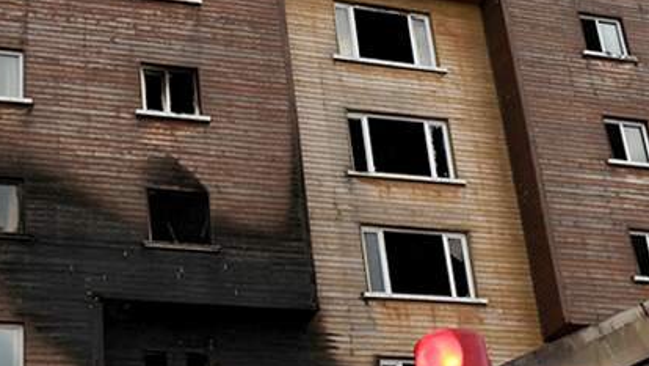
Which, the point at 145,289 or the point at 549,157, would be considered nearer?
the point at 145,289

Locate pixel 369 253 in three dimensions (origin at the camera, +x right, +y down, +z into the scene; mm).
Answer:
(920, 1456, 27910)

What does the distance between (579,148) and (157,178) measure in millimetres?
10082

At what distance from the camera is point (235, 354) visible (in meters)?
25.5

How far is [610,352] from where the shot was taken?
1169cm

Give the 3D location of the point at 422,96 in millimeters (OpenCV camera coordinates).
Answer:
(2231, -1968, 30524)

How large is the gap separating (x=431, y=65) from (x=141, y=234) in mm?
9215

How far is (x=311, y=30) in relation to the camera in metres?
30.3

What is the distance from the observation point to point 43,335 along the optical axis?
77.7 ft

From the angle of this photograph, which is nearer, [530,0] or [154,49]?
[154,49]

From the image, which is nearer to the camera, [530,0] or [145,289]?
[145,289]

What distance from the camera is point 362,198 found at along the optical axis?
2845cm

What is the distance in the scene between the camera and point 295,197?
1058 inches

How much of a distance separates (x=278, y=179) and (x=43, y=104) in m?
4.91

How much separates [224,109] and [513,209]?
23.2 feet

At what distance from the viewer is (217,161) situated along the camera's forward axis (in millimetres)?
26591

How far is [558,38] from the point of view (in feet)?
105

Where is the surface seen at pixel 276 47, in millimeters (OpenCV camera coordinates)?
(-1028, -2900, 28627)

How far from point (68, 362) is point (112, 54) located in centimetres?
664

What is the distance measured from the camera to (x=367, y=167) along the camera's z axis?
28947 millimetres

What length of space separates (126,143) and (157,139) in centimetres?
67
